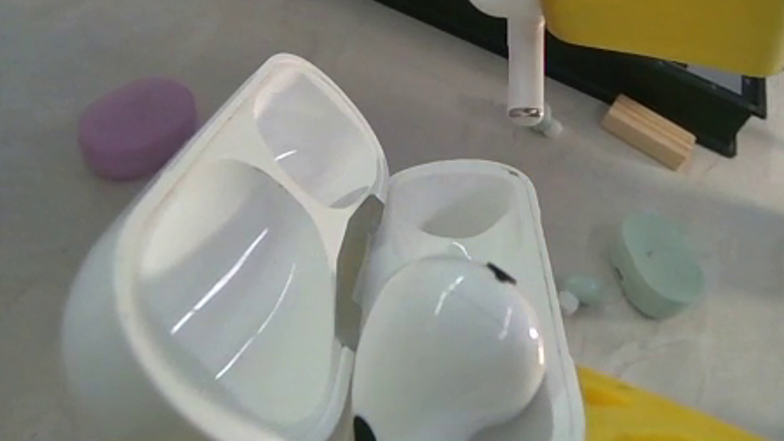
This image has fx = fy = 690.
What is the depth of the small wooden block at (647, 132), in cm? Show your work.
True size: about 6.2 cm
Opposite edges: (609, 109), (690, 157)
Apparent size = sqrt((690 - 609)^2 + (157 - 109)^2) = 94 px
Distance from the camera = focal length * true size / apparent size = 690 * 6.2 / 94 = 45.5 cm
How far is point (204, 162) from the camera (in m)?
0.063
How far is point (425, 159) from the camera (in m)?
0.406
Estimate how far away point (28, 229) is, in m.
0.308
